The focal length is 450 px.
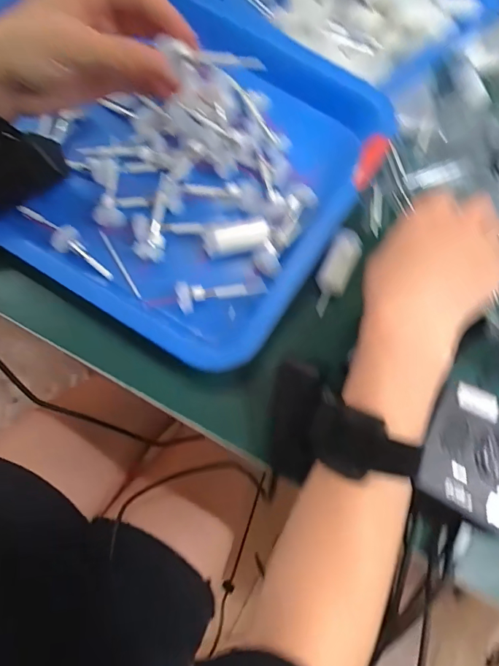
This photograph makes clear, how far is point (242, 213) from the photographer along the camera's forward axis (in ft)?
1.16

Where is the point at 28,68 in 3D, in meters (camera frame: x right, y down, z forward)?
(-0.125, -0.150, 0.255)

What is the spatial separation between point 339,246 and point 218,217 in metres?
0.10

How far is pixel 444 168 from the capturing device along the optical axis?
358 millimetres

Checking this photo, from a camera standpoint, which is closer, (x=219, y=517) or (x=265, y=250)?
(x=265, y=250)

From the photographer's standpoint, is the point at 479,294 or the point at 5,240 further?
the point at 5,240

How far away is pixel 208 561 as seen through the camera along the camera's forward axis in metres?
0.48

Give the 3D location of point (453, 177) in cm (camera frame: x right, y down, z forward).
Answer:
(16.1, -12.3, 35.7)

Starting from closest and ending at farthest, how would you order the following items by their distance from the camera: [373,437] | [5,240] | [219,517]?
[373,437]
[5,240]
[219,517]

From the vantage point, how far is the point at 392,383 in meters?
0.23

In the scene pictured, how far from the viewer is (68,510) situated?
1.528ft

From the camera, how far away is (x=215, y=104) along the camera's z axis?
353 millimetres

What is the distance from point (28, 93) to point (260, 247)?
176mm

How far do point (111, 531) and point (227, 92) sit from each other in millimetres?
427

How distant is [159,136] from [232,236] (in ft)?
0.32

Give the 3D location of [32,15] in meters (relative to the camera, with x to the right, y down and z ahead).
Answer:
(-0.120, -0.175, 0.249)

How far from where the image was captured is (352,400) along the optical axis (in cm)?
24.1

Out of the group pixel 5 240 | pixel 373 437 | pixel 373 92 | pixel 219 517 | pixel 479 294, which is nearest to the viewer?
pixel 373 437

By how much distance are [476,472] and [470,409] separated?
0.125 feet

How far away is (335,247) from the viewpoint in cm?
34.8

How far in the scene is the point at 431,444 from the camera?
0.27m

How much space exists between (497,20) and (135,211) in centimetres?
41.1

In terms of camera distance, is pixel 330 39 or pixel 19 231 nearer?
pixel 19 231
